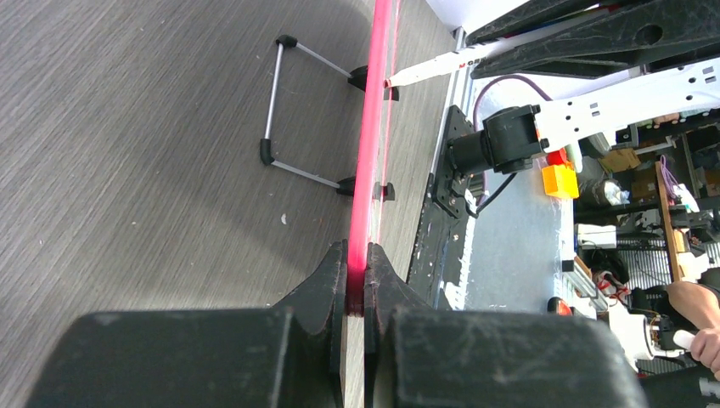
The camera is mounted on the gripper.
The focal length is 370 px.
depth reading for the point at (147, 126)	29cm
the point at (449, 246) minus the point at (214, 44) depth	21cm
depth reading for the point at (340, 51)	47cm
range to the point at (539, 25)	18cm
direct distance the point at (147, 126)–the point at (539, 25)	28cm
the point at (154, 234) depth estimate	28cm
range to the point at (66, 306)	24cm
